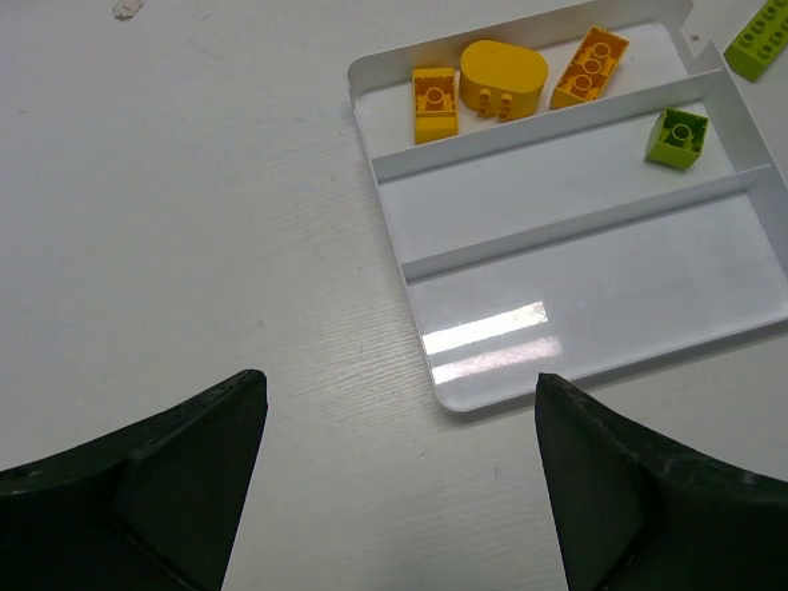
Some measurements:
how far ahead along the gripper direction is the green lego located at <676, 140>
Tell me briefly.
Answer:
10.0 inches or so.
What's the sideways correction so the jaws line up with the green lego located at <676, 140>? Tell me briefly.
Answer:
About 7.4 inches to the right, I think.
